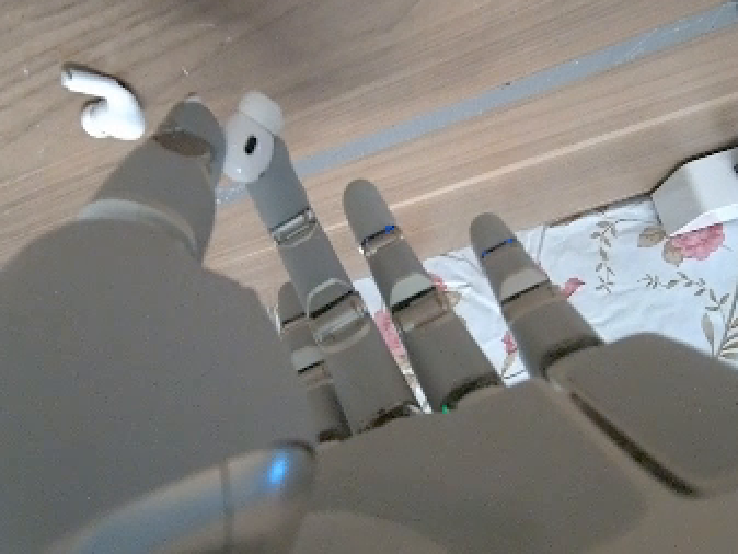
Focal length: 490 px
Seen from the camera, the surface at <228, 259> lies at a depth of 365 mm.
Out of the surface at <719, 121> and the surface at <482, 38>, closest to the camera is the surface at <482, 38>.
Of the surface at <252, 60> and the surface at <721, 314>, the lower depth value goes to the surface at <252, 60>.
